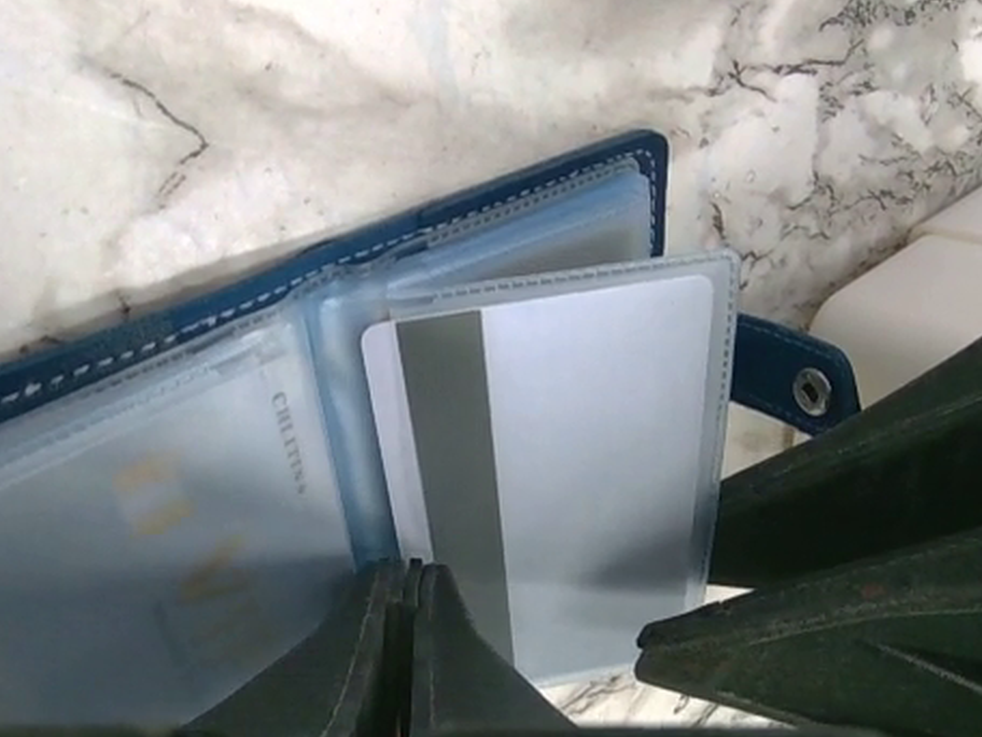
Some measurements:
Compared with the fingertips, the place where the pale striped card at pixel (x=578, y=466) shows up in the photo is higher.
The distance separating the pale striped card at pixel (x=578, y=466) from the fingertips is 4 cm.
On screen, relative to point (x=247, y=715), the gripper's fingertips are higher.
